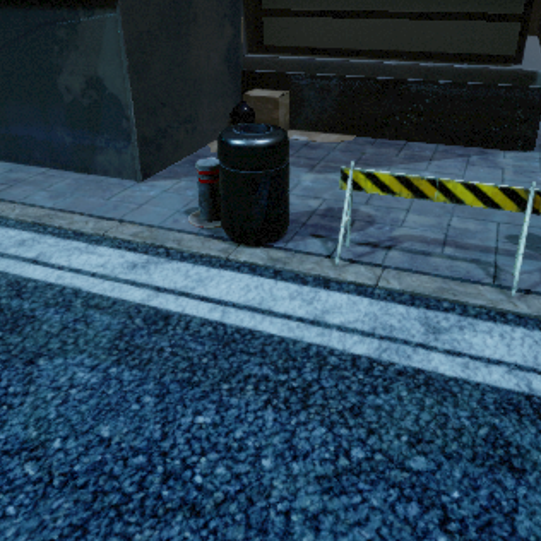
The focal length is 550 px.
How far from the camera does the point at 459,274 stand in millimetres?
4182

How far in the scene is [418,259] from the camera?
14.5 ft

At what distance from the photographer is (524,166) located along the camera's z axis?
21.0 ft

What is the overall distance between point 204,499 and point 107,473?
50cm

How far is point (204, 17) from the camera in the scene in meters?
6.66

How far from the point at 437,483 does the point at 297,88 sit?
20.3 feet

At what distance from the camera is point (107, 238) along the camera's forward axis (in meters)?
4.96

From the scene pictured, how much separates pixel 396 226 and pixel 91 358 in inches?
114

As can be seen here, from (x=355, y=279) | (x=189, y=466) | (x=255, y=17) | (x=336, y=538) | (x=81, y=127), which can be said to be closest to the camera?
(x=336, y=538)

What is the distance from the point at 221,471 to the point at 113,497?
1.64ft

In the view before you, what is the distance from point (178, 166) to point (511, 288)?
13.3 feet

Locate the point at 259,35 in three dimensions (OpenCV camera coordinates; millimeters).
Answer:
(-160, -3504, 7976)

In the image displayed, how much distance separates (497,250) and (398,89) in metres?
3.44

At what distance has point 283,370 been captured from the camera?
130 inches

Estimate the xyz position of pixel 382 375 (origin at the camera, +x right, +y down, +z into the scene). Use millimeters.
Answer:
(663, 612, 3249)

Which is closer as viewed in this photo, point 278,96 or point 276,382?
point 276,382

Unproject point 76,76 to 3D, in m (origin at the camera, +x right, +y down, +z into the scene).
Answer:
(-2.06, -2.08, 5.77)

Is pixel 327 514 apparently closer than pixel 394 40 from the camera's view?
Yes

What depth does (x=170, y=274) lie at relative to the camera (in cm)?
433

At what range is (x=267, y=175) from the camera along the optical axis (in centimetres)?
436

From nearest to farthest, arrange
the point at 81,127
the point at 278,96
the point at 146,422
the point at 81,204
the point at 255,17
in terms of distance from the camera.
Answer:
the point at 146,422, the point at 81,204, the point at 81,127, the point at 278,96, the point at 255,17

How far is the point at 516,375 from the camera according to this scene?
3235 mm

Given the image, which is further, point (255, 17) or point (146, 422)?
point (255, 17)
